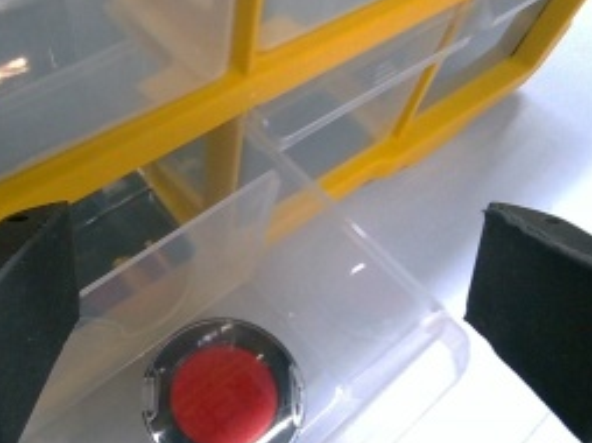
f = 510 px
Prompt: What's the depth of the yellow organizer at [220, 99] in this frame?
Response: ~0.147 m

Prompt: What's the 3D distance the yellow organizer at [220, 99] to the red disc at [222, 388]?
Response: ~0.103 m

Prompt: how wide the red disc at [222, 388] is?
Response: ~0.039 m

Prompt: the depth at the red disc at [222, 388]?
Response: ~0.190 m

